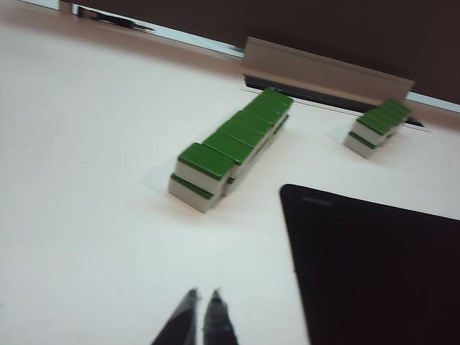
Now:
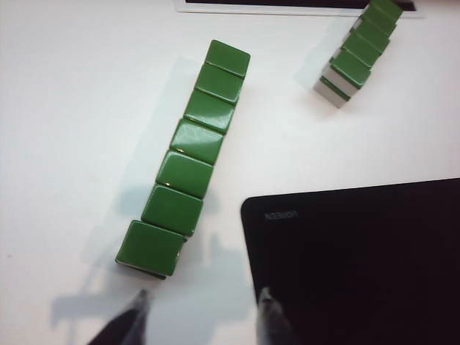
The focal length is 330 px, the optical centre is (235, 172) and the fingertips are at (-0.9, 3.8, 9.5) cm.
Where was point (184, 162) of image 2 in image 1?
[240, 126]
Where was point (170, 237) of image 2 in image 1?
[224, 158]
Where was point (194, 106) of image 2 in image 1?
[251, 107]
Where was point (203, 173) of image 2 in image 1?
[255, 136]
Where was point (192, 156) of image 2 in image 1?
[247, 125]
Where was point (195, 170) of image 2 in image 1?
[249, 132]
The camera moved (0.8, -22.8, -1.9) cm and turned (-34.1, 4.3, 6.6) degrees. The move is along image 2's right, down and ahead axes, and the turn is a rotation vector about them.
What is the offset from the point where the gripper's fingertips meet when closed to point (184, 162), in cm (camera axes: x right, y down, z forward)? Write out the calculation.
In image 1: (240, 126)
Lens distortion: small
Corrected for the turn = (240, 126) rotated by (34.1, -4.3, -6.6) degrees = (191, -124)
Shift in y = -124 - 162 = -286 px
Pixels from centre = -124 - 172 = -296 px
Depth = (focal length * move down - pixels from centre * move ahead) / shift = (330 * (-22.8) - (-296) * (-1.9)) / (-286) = (-7524 - 562.4) / (-286) = -8086.4 / (-286) = 28.3 cm
Right of the camera = (x - centre x) * depth / focal length = (184 - 235) * 28.3 / 330 = -4.4 cm
Down from the camera = (y - centre y) * depth / focal length = (162 - 172) * 28.3 / 330 = -0.9 cm
Offset = (right, down, depth) - fingertips = (-4.4, -0.9, 28.3) - (-0.9, 3.8, 9.5) = (-3.5, -4.7, 18.8) cm
Is that point where the fingertips would close? no
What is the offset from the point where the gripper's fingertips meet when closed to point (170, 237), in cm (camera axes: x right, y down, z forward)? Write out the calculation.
In image 1: (224, 158)
Lens distortion: small
Corrected for the turn = (224, 158) rotated by (34.1, -4.3, -6.6) degrees = (177, -69)
Shift in y = -69 - 237 = -306 px
Pixels from centre = -69 - 172 = -241 px
Depth = (focal length * move down - pixels from centre * move ahead) / shift = (330 * (-22.8) - (-241) * (-1.9)) / (-306) = (-7524 - 457.9) / (-306) = -7981.9 / (-306) = 26.1 cm
Right of the camera = (x - centre x) * depth / focal length = (170 - 235) * 26.1 / 330 = -5.1 cm
Down from the camera = (y - centre y) * depth / focal length = (237 - 172) * 26.1 / 330 = 5.1 cm
Offset = (right, down, depth) - fingertips = (-5.1, 5.1, 26.1) - (-0.9, 3.8, 9.5) = (-4.2, 1.3, 16.6) cm
Is that point where the fingertips would close? no
